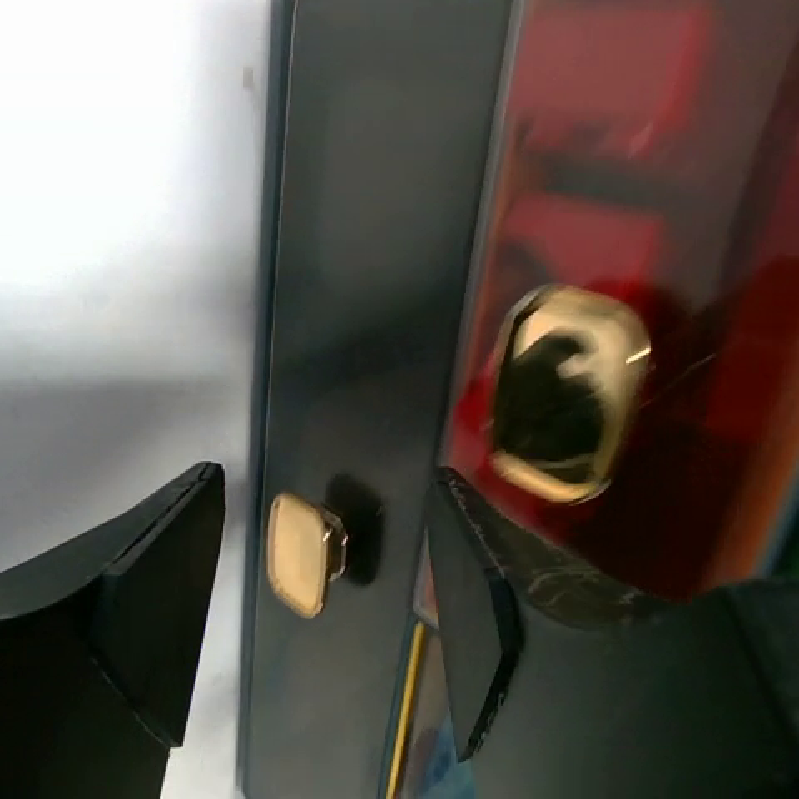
**The blurred red mass at <610, 75>: still ahead of the fingertips after they advance 3 centimetres in the direction they face?**
yes

**How far must I translate sideways so my jaws align with the blurred red mass at <610, 75>?**
right: 5.6 centimetres

**would 3 centimetres of forward travel leave the gripper short of the small gold handle at <308, 555>**
no

**Tell me the gap between the fingertips and the larger gold handle at <568, 395>.**
5.6 centimetres

